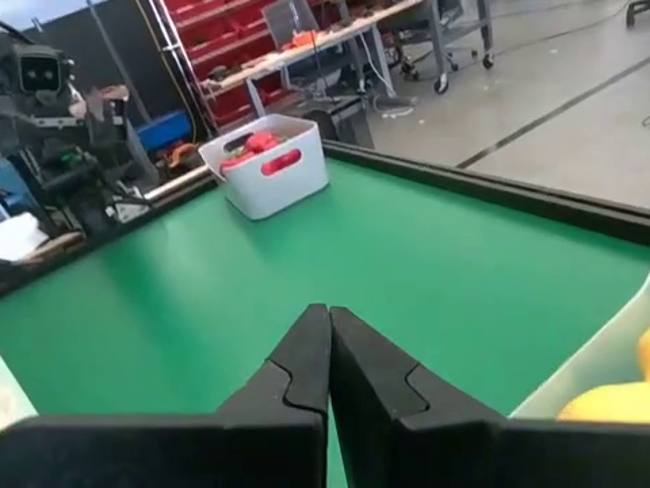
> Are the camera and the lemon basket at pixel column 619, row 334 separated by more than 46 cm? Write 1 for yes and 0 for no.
0
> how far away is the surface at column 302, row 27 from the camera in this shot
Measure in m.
Approx. 3.605 m
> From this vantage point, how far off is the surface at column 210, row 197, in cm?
Approx. 72.2 cm
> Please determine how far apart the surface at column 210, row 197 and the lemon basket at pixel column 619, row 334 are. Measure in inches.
Approx. 24.4 in
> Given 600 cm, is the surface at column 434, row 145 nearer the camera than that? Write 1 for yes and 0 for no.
1
